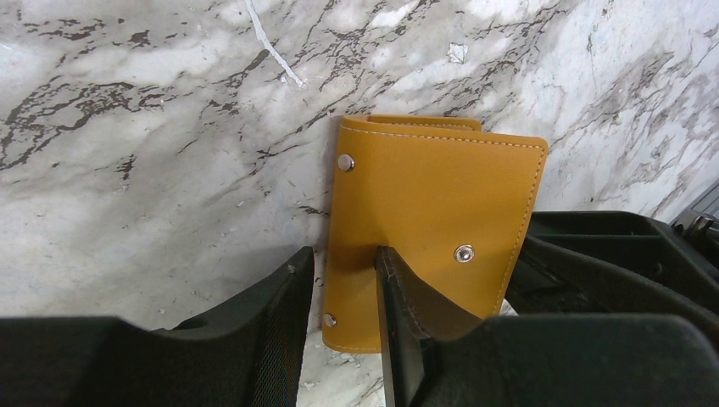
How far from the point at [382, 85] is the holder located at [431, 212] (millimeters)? The segment joining the holder located at [431, 212] and the point at [382, 85] has a length of 53 millimeters.
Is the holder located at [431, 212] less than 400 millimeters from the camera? Yes
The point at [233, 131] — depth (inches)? The distance from the camera to the point at [233, 131] is 4.7 inches.
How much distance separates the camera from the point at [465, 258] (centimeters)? Relative to the camera, the point at [465, 258] sits at a depth of 15.7 centimeters.
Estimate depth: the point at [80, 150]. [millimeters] From the viewpoint of this photo, the point at [80, 150] is 99 millimeters away.
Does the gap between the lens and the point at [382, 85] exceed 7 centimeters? Yes
